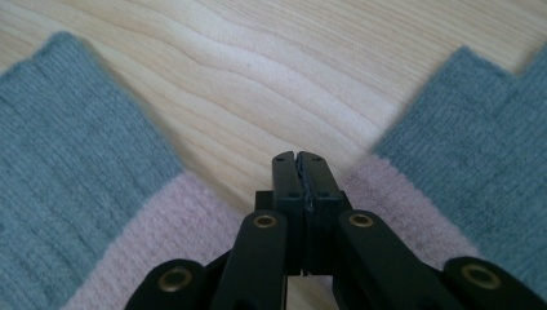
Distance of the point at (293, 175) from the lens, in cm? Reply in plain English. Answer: The distance between the lens and the point at (293, 175) is 8.6 centimeters.
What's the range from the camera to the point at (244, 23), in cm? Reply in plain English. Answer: The point at (244, 23) appears at a camera distance of 14.3 centimeters.
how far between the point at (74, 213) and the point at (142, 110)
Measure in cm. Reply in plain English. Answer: The point at (142, 110) lies at a distance from the point at (74, 213) of about 5.3 centimeters.
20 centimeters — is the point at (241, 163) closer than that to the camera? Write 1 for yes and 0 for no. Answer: 1
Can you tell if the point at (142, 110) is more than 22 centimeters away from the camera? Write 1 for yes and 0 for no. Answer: 0
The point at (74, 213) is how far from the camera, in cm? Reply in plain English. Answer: The range from the camera to the point at (74, 213) is 12.1 centimeters.
